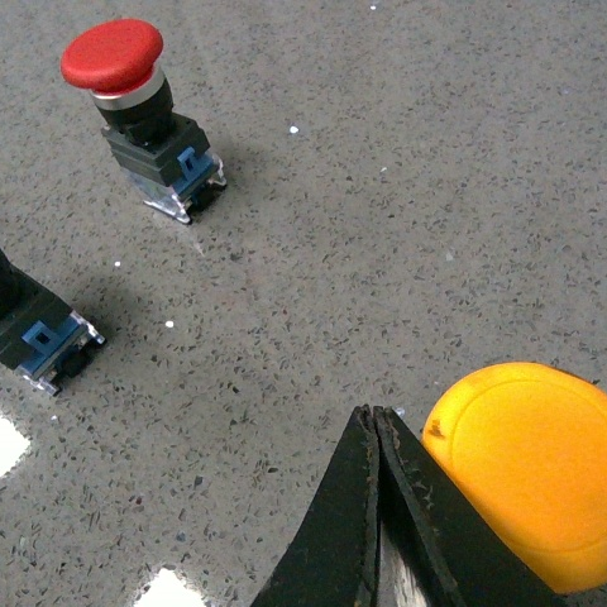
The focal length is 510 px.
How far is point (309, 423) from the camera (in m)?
0.174
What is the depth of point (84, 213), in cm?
24.5
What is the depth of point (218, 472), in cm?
16.8
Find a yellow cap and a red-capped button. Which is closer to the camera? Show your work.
Yellow cap: pixel (554, 464), depth ~ 8.2 cm
Red-capped button: pixel (115, 53), depth ~ 17.6 cm
Compare the depths: 8.2 < 17.6
Answer: yellow cap
